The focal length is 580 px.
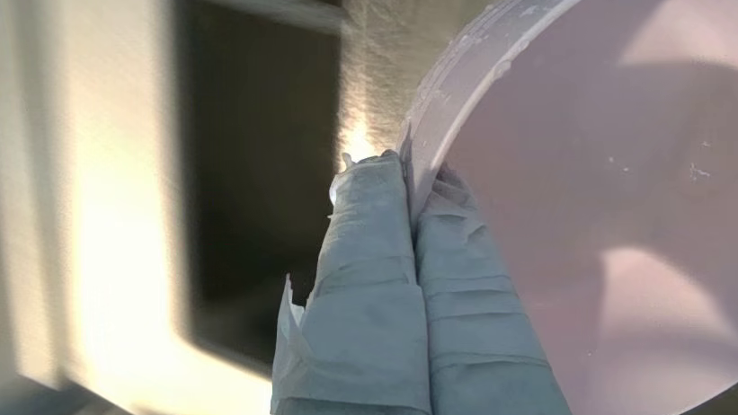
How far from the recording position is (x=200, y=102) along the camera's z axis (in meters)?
0.475

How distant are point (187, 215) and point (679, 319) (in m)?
0.383

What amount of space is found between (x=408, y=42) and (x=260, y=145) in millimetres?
174

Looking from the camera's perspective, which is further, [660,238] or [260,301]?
[260,301]

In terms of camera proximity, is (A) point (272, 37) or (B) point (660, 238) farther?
(A) point (272, 37)

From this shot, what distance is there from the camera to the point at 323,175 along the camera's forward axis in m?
0.611

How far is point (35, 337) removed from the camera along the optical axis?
565 millimetres

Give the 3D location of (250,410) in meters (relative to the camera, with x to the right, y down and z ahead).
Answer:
(-0.092, 0.156, 0.444)

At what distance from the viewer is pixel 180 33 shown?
450mm

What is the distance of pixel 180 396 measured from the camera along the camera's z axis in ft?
1.601

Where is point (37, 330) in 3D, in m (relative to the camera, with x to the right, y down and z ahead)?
(-0.332, 0.122, 0.564)

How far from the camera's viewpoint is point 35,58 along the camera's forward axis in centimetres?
51.3

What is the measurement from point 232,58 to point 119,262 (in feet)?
0.677

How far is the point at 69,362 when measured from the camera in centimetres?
58.1

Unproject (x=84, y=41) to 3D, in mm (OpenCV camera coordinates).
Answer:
(-246, -144, 491)

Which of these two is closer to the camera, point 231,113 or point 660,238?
point 660,238

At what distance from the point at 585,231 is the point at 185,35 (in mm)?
367

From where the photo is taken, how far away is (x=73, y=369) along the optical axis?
58.1 centimetres

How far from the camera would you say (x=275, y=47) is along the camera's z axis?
21.05 inches

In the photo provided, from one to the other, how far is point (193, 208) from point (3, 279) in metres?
0.222

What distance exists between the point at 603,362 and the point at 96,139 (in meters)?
0.457
